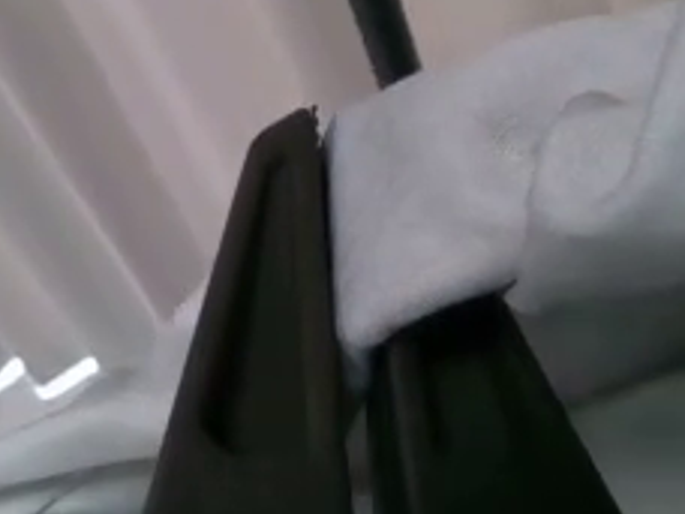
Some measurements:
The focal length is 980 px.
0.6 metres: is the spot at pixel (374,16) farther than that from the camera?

No

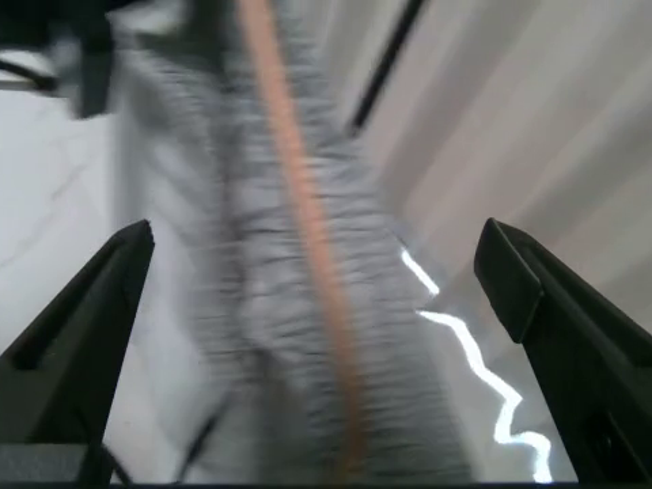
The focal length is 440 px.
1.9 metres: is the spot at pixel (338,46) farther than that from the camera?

No

